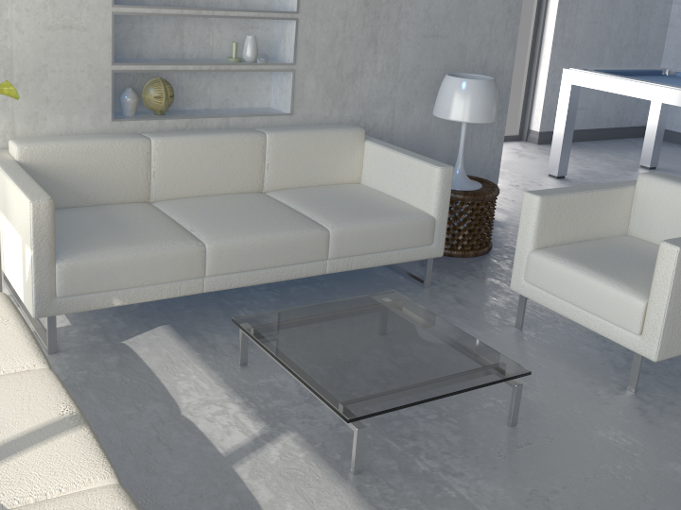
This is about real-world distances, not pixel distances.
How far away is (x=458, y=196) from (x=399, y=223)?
70 cm

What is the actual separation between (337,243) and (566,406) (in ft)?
3.78

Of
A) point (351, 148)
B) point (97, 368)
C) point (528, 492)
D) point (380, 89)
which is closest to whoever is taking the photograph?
point (528, 492)

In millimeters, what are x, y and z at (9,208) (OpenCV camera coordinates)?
(-1236, -175, 3111)

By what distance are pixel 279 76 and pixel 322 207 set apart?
89 centimetres

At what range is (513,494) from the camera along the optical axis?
2.48m

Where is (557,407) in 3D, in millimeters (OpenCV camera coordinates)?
(763, 536, 2995)

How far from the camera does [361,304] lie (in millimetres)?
3243

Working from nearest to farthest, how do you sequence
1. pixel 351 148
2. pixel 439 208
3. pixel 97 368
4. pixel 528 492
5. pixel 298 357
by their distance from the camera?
pixel 528 492 < pixel 298 357 < pixel 97 368 < pixel 439 208 < pixel 351 148

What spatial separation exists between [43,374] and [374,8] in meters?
2.81

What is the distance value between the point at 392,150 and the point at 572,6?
4056 millimetres

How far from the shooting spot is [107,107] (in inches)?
146

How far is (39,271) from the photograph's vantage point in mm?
2922

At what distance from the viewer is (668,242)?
2.94 metres

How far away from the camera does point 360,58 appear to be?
4343mm

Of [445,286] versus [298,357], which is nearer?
[298,357]

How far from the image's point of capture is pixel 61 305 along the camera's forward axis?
3009 mm

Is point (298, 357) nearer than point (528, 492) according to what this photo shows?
No

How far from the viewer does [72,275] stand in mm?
2981

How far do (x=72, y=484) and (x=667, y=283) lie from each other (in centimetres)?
210

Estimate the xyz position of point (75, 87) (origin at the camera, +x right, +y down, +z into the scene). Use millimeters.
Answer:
(-1154, -730, 3596)

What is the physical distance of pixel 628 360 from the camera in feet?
11.2

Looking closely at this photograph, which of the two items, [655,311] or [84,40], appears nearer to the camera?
[655,311]
